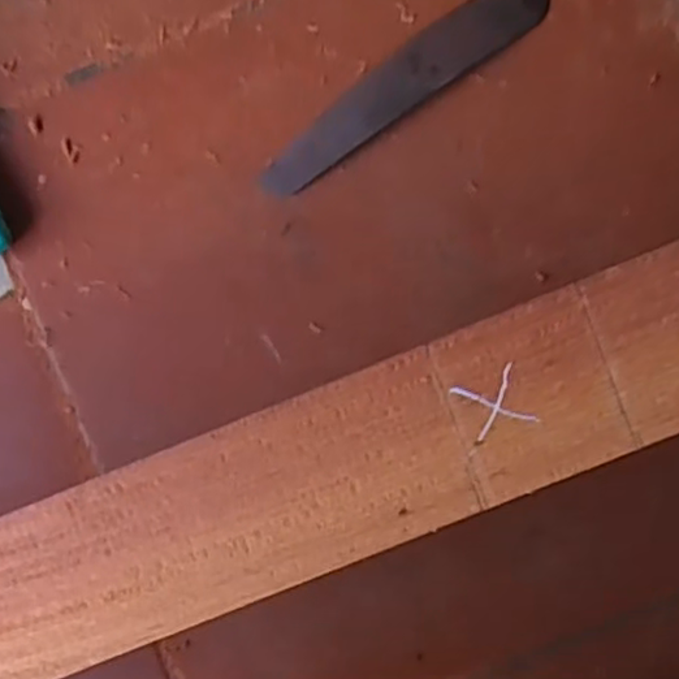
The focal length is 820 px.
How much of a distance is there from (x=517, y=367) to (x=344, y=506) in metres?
0.068

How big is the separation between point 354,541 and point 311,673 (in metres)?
0.134

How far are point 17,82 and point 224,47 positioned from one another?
3.51 inches

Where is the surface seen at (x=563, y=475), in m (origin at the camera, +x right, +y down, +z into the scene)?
(0.069, 0.042, 0.247)

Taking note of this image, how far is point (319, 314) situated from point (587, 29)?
161mm

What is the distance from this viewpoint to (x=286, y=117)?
0.365 metres

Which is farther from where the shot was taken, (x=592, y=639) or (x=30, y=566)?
(x=592, y=639)

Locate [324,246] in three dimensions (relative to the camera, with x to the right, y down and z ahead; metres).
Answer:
(-0.007, -0.038, 0.361)

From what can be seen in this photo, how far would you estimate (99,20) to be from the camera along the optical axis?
1.214 feet

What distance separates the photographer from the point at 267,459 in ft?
0.816

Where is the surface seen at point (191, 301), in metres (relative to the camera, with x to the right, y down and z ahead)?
(-0.065, -0.015, 0.362)

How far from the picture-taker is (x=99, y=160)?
366 millimetres

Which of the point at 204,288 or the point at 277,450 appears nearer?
the point at 277,450

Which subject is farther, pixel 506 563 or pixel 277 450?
pixel 506 563

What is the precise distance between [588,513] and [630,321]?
0.412 feet

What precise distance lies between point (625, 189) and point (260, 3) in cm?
17.3

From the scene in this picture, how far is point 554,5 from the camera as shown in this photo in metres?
0.366

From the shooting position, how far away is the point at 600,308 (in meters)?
0.251

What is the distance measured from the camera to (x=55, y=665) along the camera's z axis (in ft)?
0.798

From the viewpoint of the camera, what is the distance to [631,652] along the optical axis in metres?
0.340

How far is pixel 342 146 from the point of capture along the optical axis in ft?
1.191
